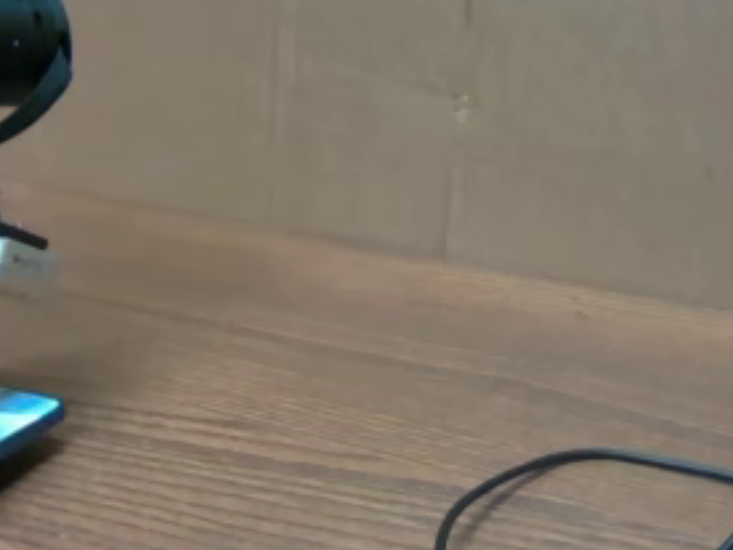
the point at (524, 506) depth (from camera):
0.40 m
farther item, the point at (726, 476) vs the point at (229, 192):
the point at (229, 192)
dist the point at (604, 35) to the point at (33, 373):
0.40 m
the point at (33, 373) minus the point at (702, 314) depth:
-0.10 m
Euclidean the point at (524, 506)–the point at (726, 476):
0.11 m
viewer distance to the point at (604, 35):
0.55 m
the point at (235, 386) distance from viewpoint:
0.48 m
